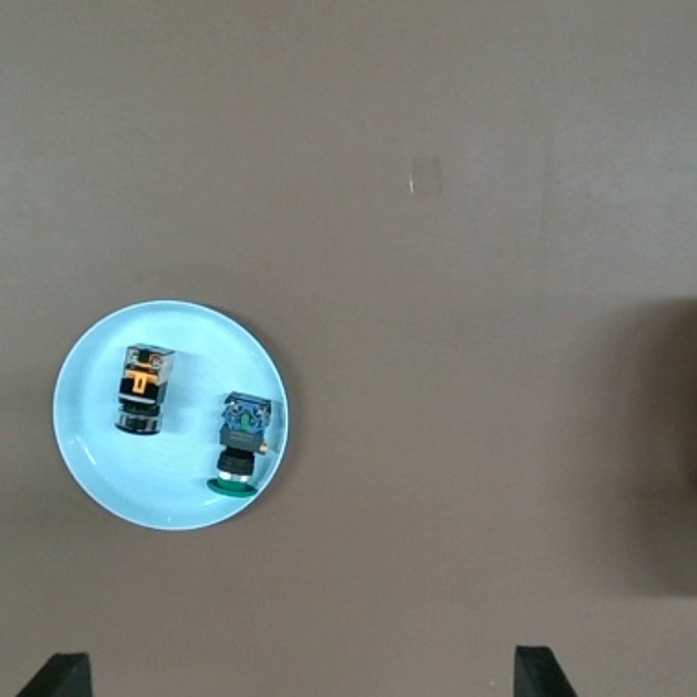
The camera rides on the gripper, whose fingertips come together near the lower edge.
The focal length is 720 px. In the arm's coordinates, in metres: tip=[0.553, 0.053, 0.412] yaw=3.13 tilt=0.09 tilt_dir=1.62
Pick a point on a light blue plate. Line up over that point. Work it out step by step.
Light blue plate: pixel (148, 478)
Spot straight below the gripper: (337, 377)
Offset right in the image ≈ -0.154 m
Offset up in the image ≈ -0.078 m
Image right, in the arm's axes = (cos(yaw), sin(yaw)) = (cos(3.13), sin(3.13)) = (-1.000, 0.012)
Image up, in the arm's axes = (-sin(yaw), cos(yaw)) = (-0.012, -1.000)
Move = offset right * image right + offset up * image up = -0.154 * (-1.000, 0.012) + (-0.078) * (-0.012, -1.000) = (0.155, 0.076) m
Goal = tip + move = (0.553, 0.053) + (0.155, 0.076) = (0.708, 0.129) m
Distance to move = sqrt(0.155^2 + 0.076^2) = 0.173 m
Already lined up (within 0.02 m)? 0.173 >= 0.02, so no
